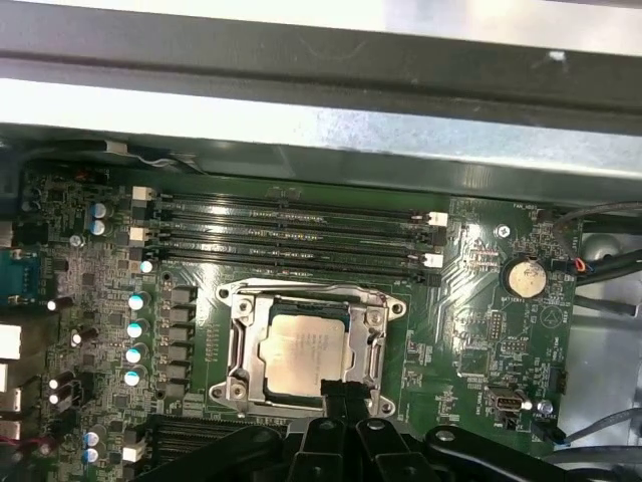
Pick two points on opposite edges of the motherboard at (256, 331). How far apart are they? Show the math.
Actual size ≈ 28.6 cm
Edge pixels: (42, 321), (566, 347)
Apparent size = √((566 − 42)² + (347 − 321)²) = 525 px
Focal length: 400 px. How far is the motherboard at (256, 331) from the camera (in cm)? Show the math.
Distance = focal length × actual size ÷ apparent size = 400 × 28.6 ÷ 525 = 21.8 cm
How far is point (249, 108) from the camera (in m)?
0.064
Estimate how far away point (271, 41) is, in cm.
6.2
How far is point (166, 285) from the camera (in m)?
0.218
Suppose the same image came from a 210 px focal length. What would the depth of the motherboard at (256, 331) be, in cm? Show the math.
Distance = focal length × actual size ÷ apparent size = 210 × 28.6 ÷ 525 = 11.4 cm
